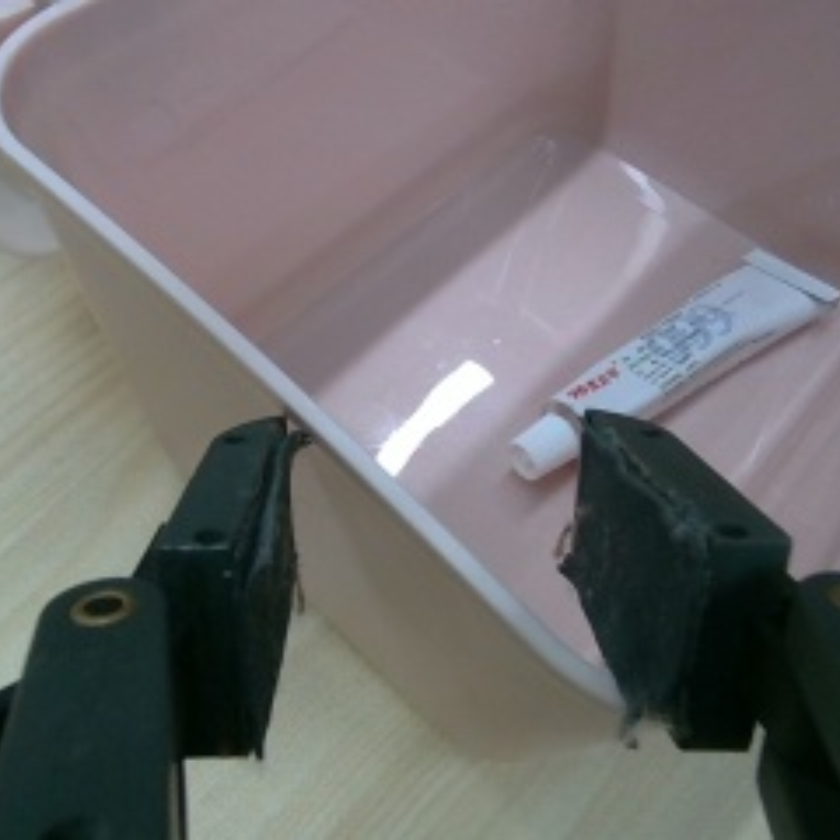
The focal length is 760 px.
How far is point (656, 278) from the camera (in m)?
0.262
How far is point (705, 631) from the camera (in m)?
0.070
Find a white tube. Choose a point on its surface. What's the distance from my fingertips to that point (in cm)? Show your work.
Where the fingertips would meet: pixel (443, 463), depth ≈ 11.2 cm
White tube: pixel (768, 295), depth ≈ 24.6 cm
Ahead = object depth − fingertip depth = 24.6 − 11.2 = 13.4 cm
Right of the fingertips ≈ 11.9 cm
Down from the fingertips ≈ -4.7 cm
Distance = √(ahead² + right² + down²) = √(13.4² + 11.9² + (-4.7)²) = 18.5 cm
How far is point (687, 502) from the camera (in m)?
0.075
